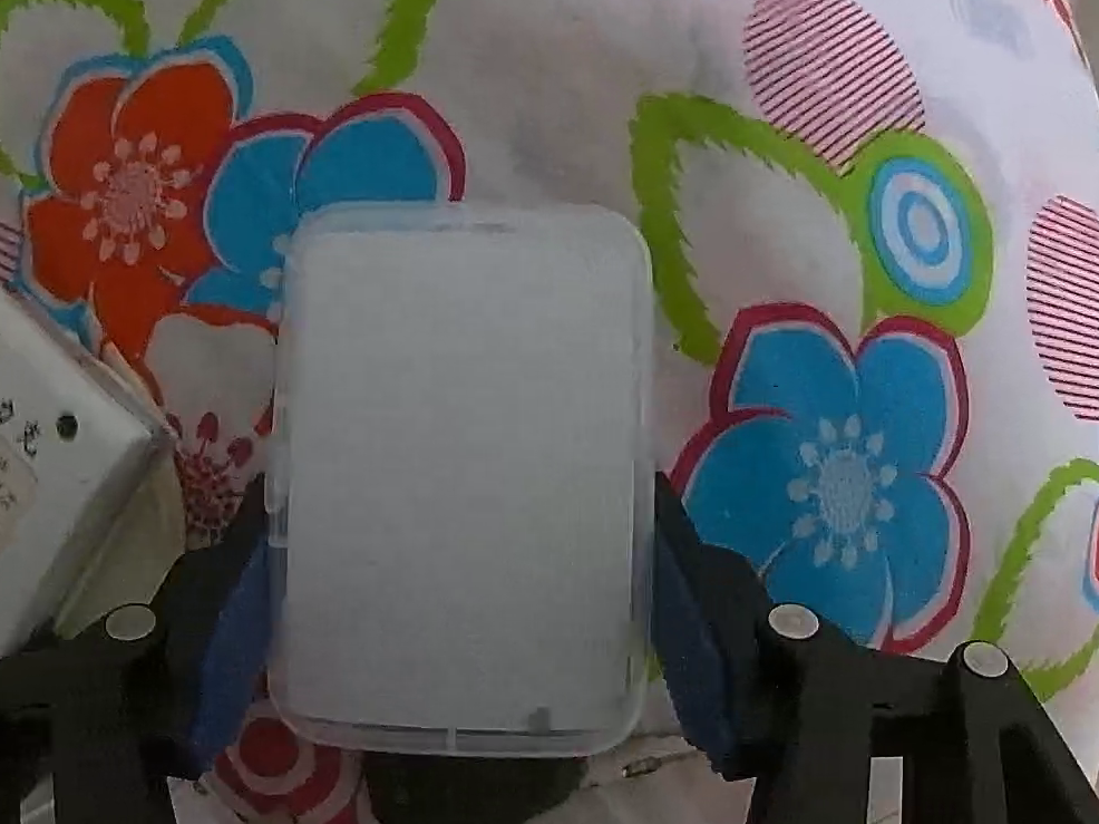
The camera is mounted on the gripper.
The box is approximately two inches in width.
The depth of the box is four inches.
